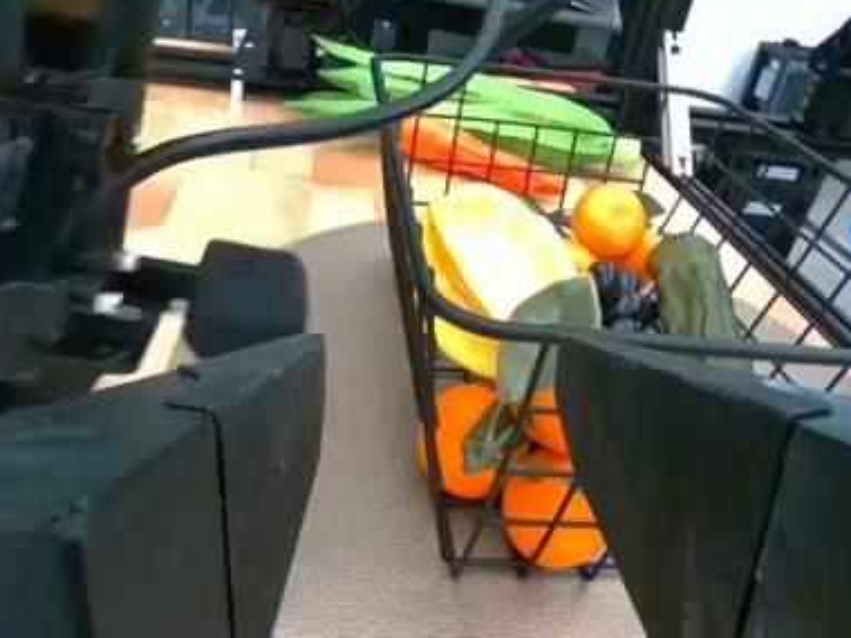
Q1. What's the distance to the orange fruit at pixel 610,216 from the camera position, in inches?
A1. Its depth is about 16.7 inches.

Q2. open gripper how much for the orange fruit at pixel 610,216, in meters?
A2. Probably around 0.044 meters.

